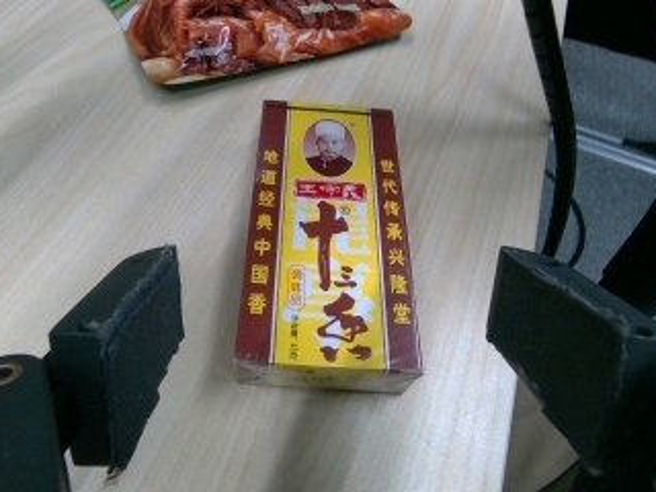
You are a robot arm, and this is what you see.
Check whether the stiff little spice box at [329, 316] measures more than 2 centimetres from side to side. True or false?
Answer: true
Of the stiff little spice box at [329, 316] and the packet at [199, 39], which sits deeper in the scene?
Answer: Of the stiff little spice box at [329, 316] and the packet at [199, 39], the camera is farther from the packet.
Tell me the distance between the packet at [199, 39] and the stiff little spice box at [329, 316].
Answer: The actual distance between the packet at [199, 39] and the stiff little spice box at [329, 316] is close to 175 millimetres.
